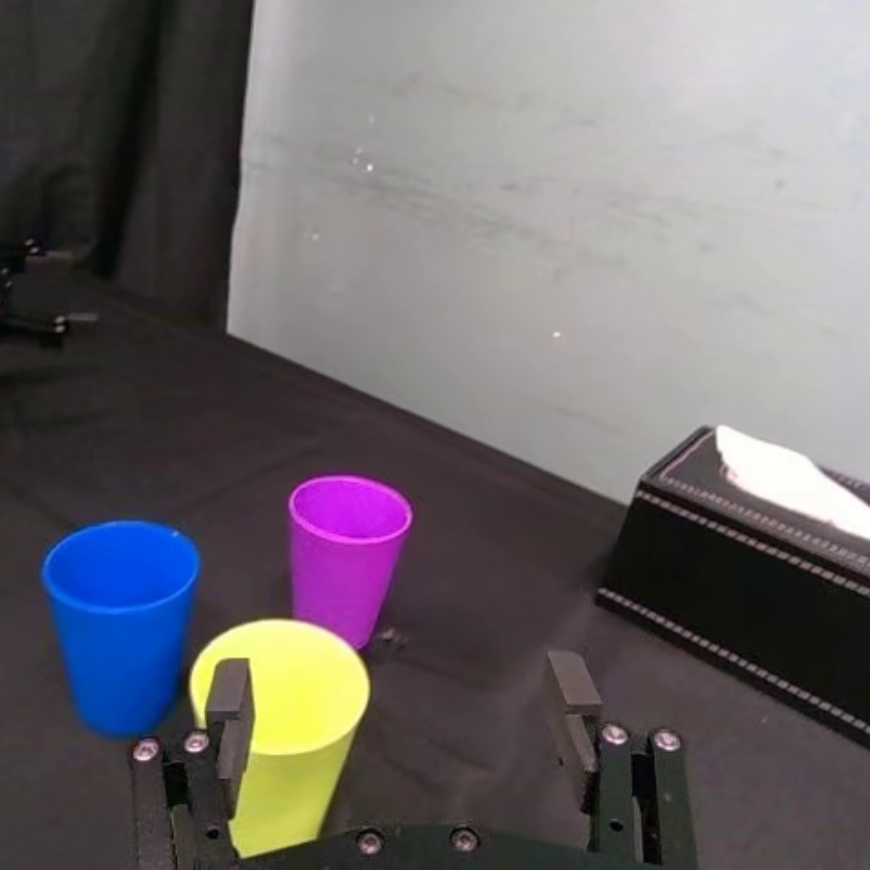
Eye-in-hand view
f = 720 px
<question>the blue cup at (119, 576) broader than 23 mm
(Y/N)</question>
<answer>Y</answer>
